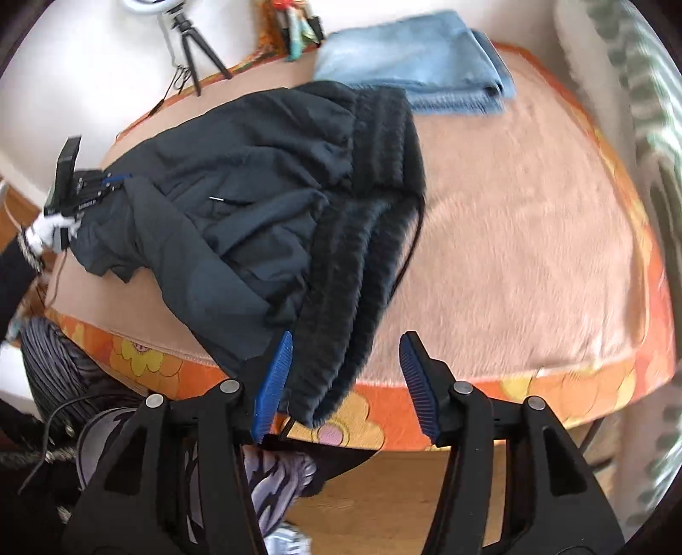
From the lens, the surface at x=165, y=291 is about 192 mm away.
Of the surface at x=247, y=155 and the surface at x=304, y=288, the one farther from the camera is the surface at x=247, y=155.
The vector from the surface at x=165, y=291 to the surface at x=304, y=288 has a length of 131 mm.
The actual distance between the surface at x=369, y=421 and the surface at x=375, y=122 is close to 241 mm.
